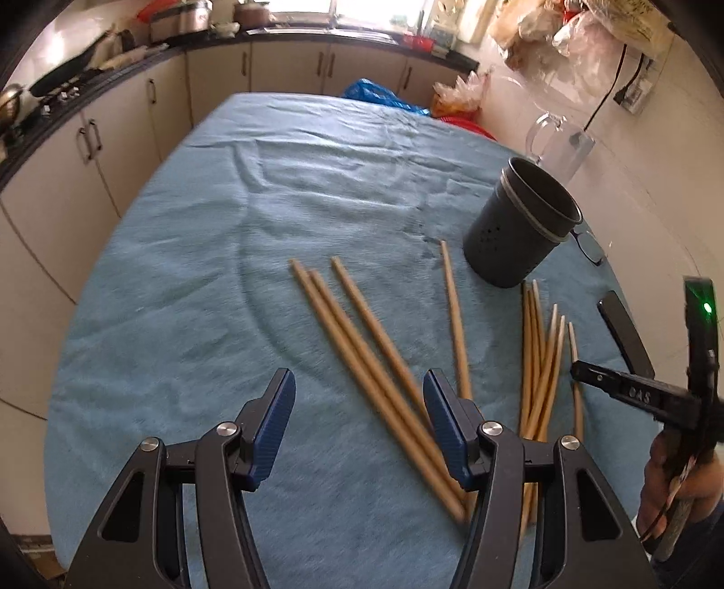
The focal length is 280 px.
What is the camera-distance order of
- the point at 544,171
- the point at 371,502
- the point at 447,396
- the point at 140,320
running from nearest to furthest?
the point at 447,396, the point at 371,502, the point at 140,320, the point at 544,171

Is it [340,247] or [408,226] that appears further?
[408,226]

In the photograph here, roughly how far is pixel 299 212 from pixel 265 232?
0.04 m

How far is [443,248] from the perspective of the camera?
0.25 m

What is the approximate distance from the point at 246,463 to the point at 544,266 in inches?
13.70

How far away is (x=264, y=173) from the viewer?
0.847ft

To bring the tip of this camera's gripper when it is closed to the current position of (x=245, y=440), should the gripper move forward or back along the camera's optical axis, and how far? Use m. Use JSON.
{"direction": "back", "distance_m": 0.060}

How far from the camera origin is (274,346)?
0.17 m

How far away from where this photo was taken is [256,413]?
0.278 feet

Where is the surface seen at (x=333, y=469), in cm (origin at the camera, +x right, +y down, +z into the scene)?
(-1.5, 9.7, 14.0)

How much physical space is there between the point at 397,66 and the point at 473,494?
1476 mm

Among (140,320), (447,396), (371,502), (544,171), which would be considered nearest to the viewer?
(447,396)

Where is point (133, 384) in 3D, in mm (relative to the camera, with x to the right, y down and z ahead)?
(-149, 54, 131)

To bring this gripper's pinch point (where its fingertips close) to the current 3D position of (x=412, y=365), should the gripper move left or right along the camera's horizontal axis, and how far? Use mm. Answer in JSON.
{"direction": "right", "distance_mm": 36}

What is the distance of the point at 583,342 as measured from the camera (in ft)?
0.77

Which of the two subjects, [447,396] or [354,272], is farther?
[354,272]

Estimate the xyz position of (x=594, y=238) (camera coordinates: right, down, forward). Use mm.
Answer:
(450, -123, 382)

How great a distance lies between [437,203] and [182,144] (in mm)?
336

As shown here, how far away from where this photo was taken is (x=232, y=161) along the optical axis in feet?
0.86

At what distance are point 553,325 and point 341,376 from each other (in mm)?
206

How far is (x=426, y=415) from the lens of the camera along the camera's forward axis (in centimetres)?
16.5

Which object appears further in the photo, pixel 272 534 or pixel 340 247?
pixel 340 247

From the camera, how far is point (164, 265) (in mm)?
181

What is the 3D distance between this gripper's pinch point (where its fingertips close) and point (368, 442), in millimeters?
54

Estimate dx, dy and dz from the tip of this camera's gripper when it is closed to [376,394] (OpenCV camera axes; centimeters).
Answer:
(1.0, 2.2, 3.4)

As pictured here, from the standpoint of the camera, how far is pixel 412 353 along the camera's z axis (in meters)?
0.19

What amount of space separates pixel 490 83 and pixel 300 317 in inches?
51.40
